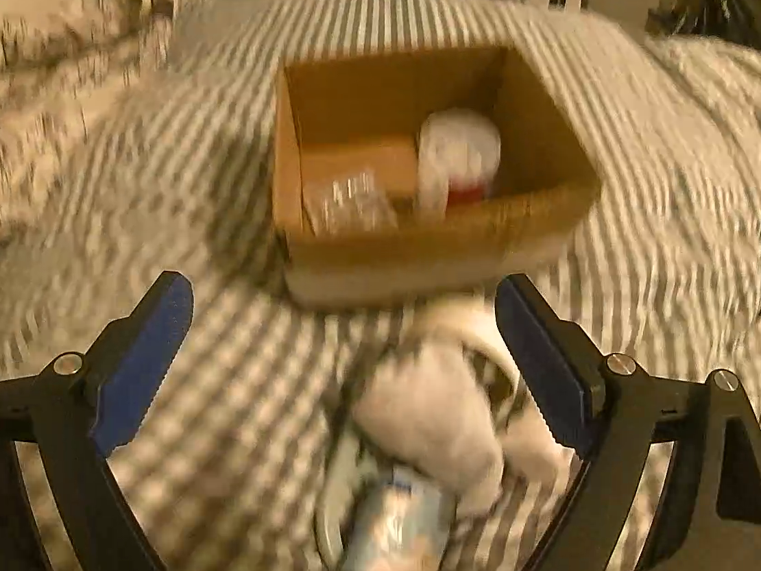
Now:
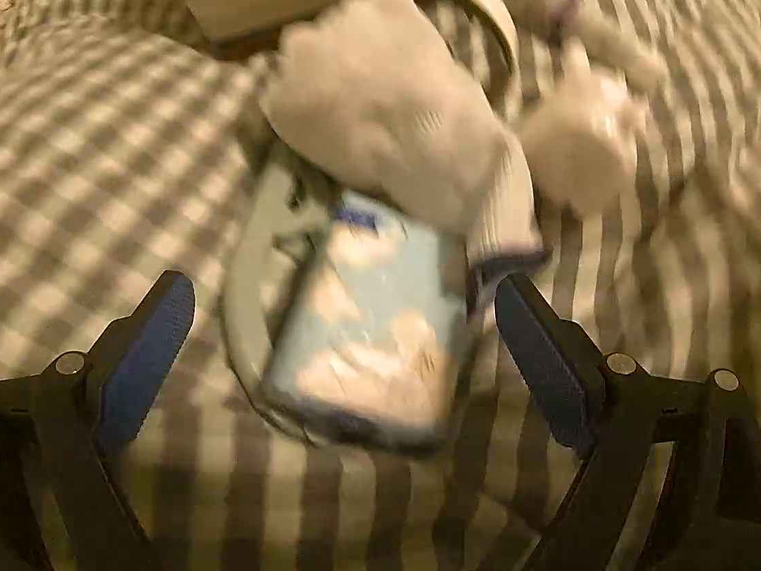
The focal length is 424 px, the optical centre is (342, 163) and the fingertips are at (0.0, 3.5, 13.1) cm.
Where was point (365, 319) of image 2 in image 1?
[399, 541]
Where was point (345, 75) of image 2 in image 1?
[408, 410]
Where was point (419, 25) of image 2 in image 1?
[463, 380]
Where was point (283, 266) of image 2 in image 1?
[347, 496]
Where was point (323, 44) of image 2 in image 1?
[399, 385]
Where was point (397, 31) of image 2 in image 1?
[448, 383]
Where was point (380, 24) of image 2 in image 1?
[439, 376]
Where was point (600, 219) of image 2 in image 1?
[540, 484]
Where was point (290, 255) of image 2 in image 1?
[351, 489]
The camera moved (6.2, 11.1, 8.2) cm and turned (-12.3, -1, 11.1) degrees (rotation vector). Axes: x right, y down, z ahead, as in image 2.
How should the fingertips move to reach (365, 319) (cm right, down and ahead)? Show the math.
Match in image 1: (399, 541)
Lens distortion: too large to triangulate
Estimated depth ≈ 11.4 cm
Right of the camera ≈ 0.7 cm
Down from the camera ≈ 4.4 cm
Offset = (right, down, depth) - fingertips = (0.7, 4.4, 11.4) - (0.0, 3.5, 13.1) = (0.7, 0.9, -1.7) cm
Would the fingertips close on that exact spot? yes
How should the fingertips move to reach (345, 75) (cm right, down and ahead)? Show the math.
Match in image 1: (408, 410)
Lens distortion: too large to triangulate
Estimated depth ≈ 14.5 cm
Right of the camera = (x - centre x) · depth / focal length = (345 - 342) · 14.5 / 424 = 0.1 cm
Down from the camera = (y - centre y) · depth / focal length = (75 - 163) · 14.5 / 424 = -3.0 cm
Offset = (right, down, depth) - fingertips = (0.1, -3.0, 14.5) - (0.0, 3.5, 13.1) = (0.1, -6.5, 1.4) cm
Would the fingertips close on that exact spot? no
